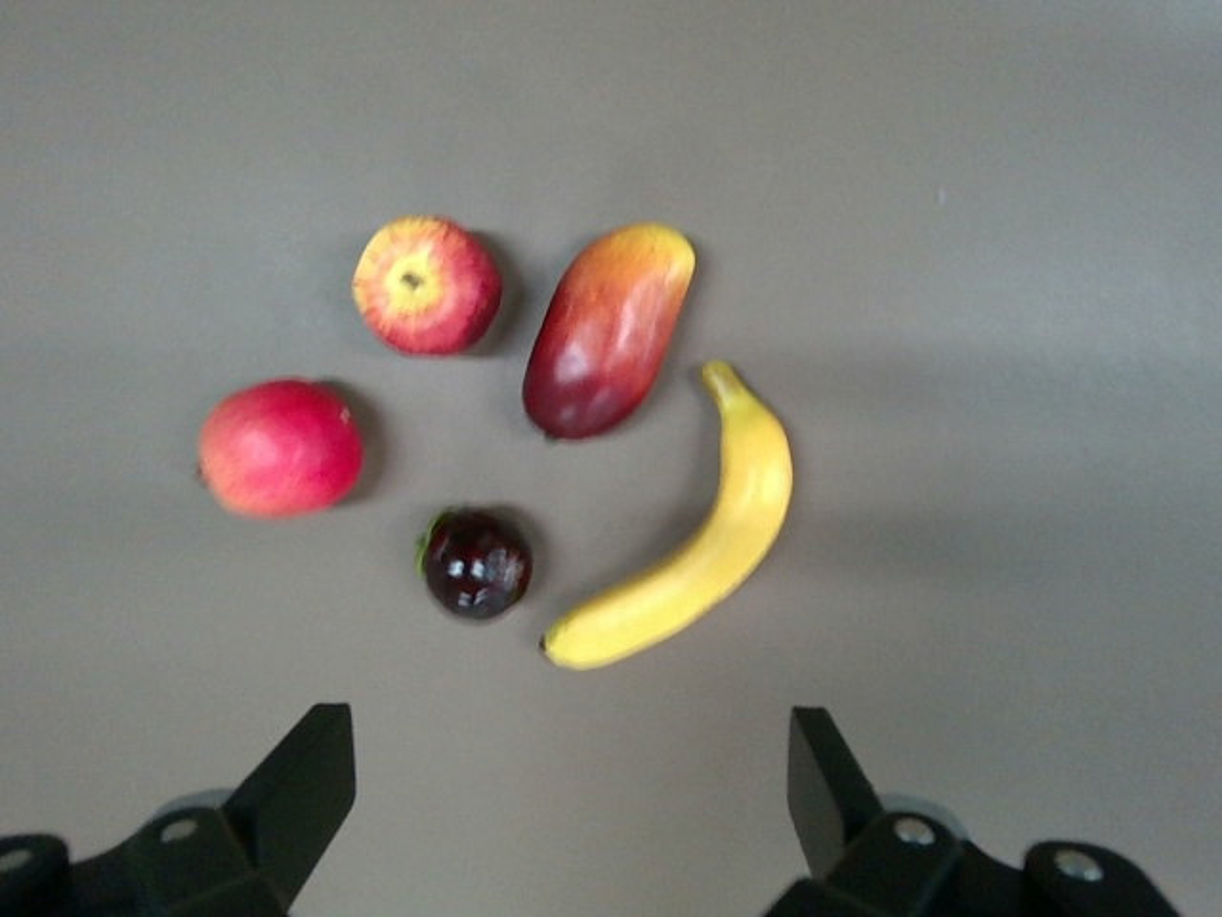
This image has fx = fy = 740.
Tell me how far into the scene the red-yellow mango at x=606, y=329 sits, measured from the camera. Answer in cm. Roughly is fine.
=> 36 centimeters
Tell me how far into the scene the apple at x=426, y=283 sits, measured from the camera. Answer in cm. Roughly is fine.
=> 35 centimeters
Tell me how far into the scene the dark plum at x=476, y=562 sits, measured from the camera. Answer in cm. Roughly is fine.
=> 39 centimeters
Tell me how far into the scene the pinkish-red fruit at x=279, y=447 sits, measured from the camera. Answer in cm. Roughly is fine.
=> 37 centimeters
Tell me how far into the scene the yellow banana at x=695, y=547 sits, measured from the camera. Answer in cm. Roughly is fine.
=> 40 centimeters
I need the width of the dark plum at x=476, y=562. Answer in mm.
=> 58 millimeters
